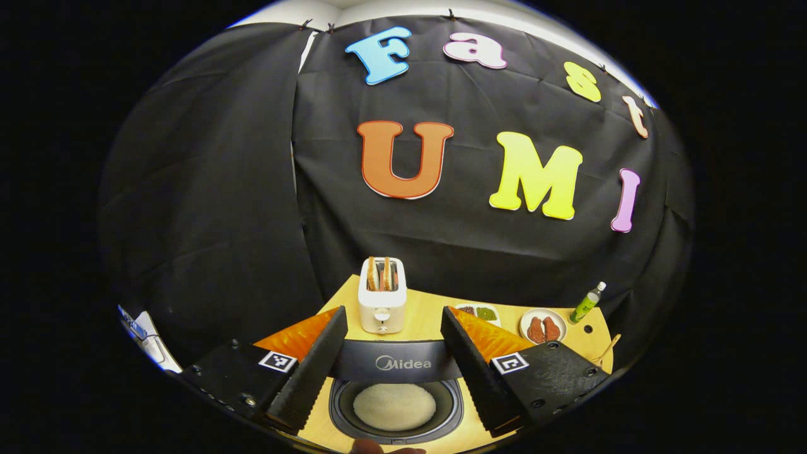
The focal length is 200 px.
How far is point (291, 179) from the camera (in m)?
0.630
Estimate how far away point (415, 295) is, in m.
0.633
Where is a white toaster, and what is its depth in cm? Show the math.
Location: (382, 296)
Edge pixels: (358, 294), (406, 296)
Size in the image = sqrt((406 - 358)**2 + (296 - 294)**2) = 48 px
True size ~ 10.7 cm
Distance = focal length * true size / size in the image = 200 * 10.7 / 48 = 44.6 cm
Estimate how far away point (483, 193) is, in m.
0.596
